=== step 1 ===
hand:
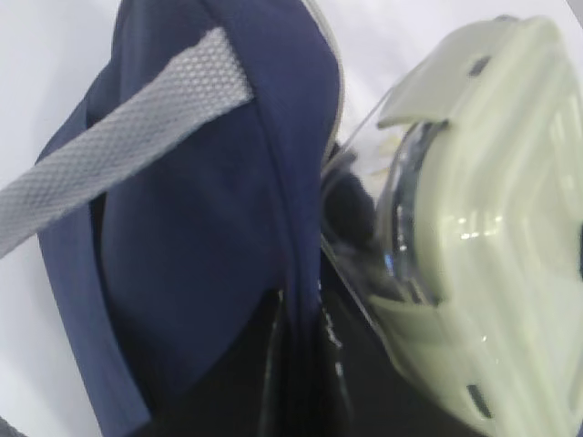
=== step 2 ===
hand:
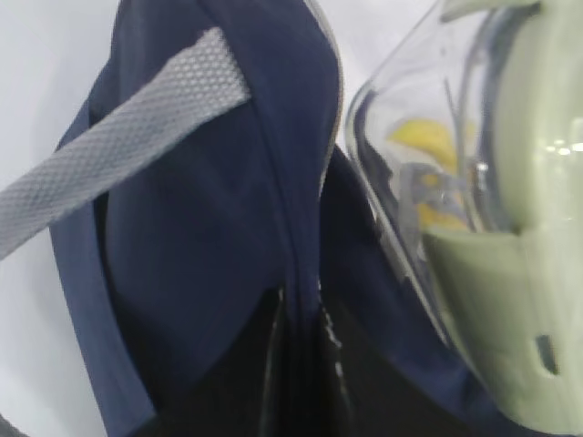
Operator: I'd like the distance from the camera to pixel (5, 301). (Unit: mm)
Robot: 243
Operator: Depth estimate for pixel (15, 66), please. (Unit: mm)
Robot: 288
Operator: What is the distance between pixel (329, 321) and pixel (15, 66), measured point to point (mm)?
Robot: 288
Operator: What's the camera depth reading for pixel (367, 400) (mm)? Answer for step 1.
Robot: 70
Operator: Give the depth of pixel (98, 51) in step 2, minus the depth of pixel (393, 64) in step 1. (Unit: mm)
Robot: -160
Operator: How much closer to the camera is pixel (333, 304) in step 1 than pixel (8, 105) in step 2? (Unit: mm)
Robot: 172
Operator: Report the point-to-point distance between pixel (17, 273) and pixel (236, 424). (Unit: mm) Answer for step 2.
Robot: 236
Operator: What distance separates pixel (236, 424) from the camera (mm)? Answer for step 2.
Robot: 63
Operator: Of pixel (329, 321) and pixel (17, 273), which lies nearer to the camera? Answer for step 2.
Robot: pixel (329, 321)
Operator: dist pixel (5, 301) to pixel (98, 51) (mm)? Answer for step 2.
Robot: 179
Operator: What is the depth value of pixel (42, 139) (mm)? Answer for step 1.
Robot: 280
